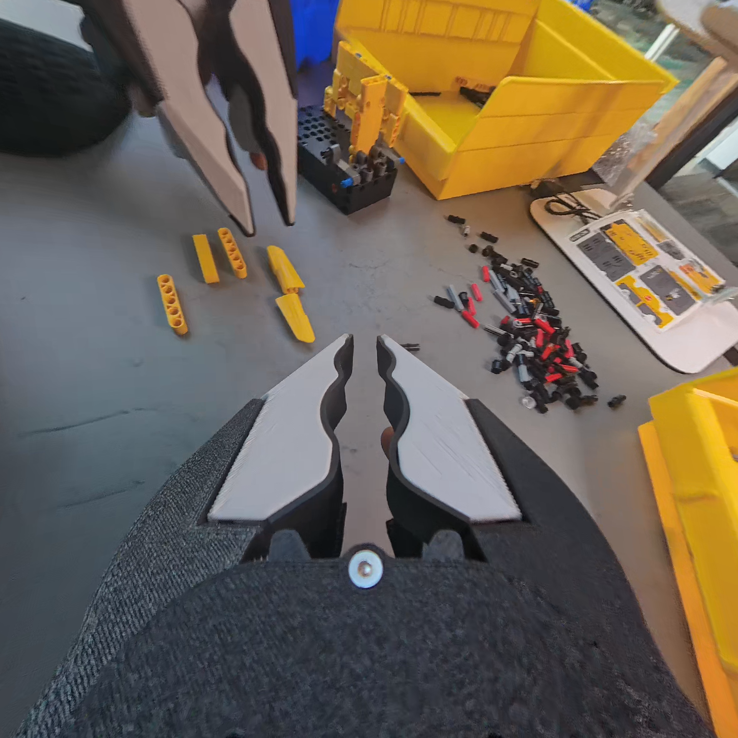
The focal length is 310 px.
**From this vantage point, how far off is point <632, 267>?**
31.1 cm

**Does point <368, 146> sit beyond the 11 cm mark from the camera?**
yes

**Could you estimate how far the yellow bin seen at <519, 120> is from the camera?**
25.3 cm

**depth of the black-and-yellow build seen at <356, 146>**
23.5 cm

